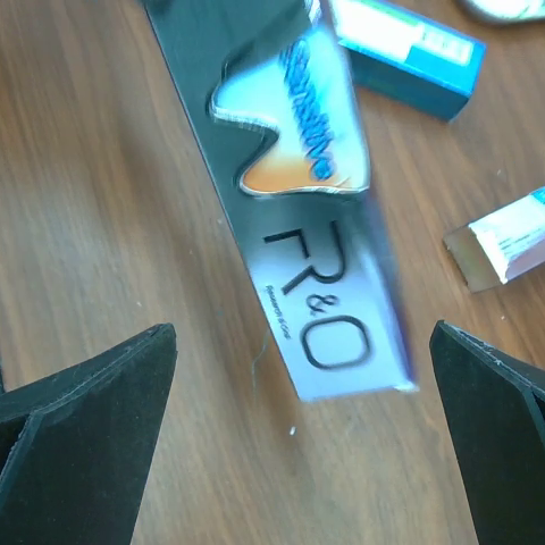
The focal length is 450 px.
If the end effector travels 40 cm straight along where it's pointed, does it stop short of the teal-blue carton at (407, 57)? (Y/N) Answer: N
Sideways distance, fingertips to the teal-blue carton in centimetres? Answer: Close to 7.4 cm to the right.
